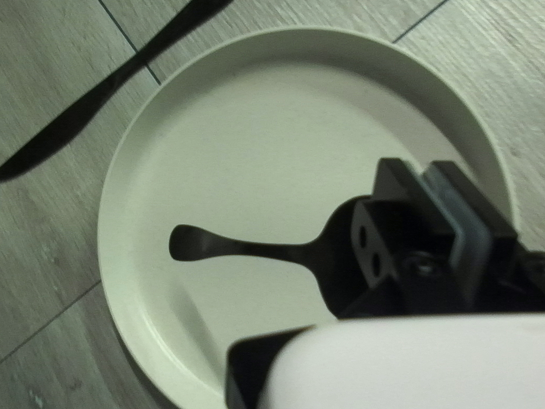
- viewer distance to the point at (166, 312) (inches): 14.3
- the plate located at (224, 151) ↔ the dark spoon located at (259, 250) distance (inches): 2.8
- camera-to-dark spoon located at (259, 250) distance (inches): 13.7
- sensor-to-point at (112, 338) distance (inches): 14.8
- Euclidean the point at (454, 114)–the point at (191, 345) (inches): 8.5
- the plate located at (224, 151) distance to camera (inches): 14.5
